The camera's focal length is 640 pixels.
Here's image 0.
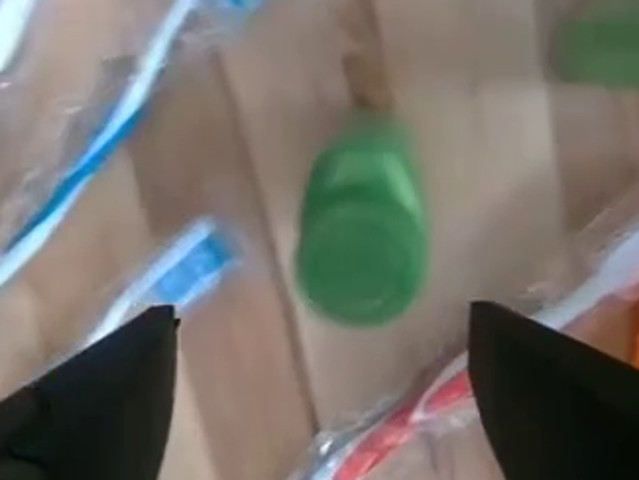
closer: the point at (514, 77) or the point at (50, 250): The point at (514, 77)
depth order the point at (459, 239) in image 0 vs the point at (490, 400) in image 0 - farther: The point at (459, 239) in image 0
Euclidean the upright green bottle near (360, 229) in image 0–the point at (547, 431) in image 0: 1.6 inches
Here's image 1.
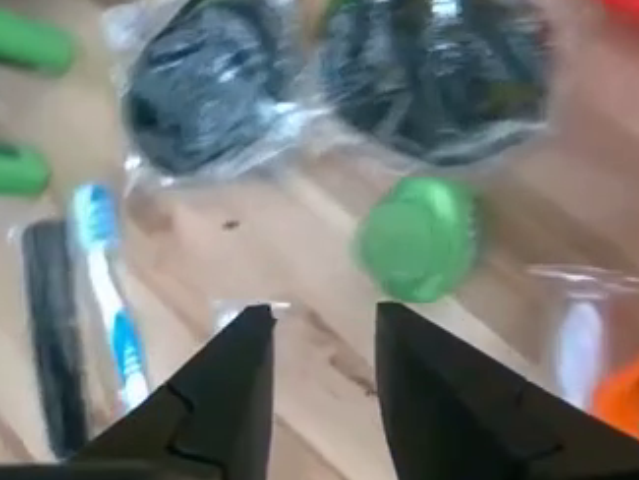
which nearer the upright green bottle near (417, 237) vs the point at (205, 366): The point at (205, 366)
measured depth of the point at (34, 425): 13.6 inches
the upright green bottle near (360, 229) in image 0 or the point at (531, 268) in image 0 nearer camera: The upright green bottle near (360, 229) in image 0
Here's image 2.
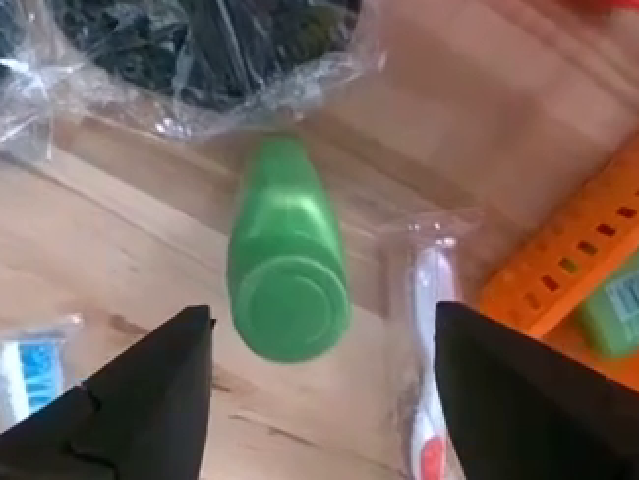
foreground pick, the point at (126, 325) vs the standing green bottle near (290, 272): The standing green bottle near (290, 272)
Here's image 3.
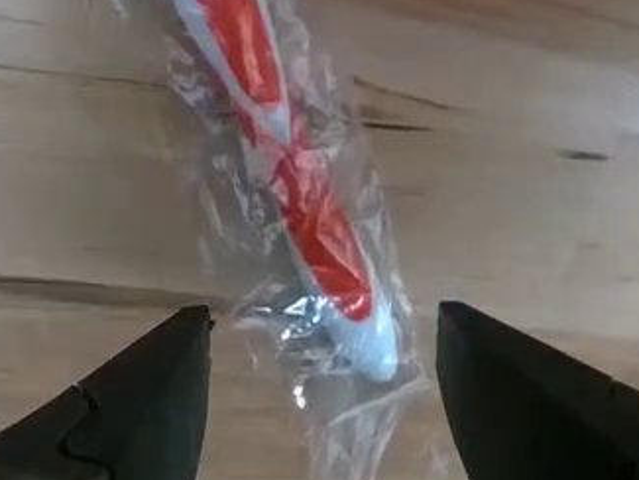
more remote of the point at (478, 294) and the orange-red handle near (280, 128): The point at (478, 294)
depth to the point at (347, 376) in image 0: 8.6 inches
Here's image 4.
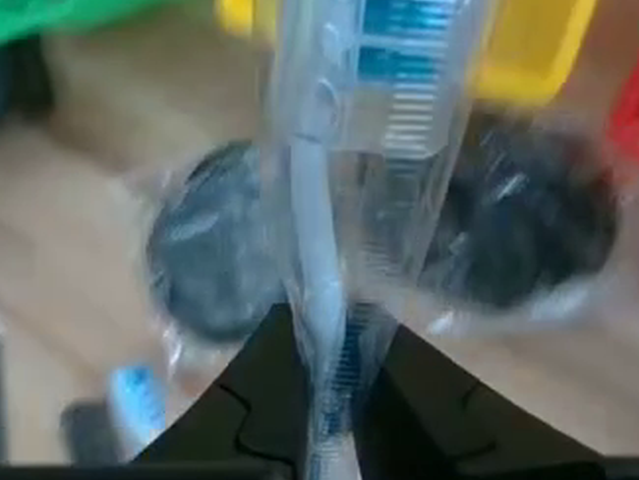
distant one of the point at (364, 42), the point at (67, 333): The point at (67, 333)
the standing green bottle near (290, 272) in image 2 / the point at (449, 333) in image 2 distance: 1.3 inches
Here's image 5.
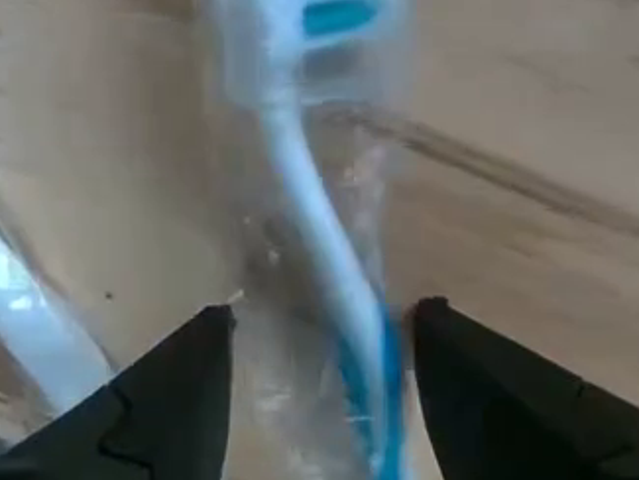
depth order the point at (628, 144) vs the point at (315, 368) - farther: The point at (315, 368)
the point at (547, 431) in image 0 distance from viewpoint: 3.3 inches
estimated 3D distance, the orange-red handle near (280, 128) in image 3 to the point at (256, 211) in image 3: 0.7 inches
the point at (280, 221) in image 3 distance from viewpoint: 4.6 inches
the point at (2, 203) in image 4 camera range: 12.6 inches
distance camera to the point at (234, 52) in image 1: 11.1 inches
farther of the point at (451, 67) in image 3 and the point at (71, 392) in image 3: The point at (451, 67) in image 3
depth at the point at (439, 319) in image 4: 10.1 inches
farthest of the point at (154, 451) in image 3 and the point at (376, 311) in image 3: The point at (376, 311) in image 3
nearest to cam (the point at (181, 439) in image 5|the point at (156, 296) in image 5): The point at (181, 439) in image 5
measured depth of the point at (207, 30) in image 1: 11.3 inches
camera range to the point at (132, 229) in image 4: 11.7 inches
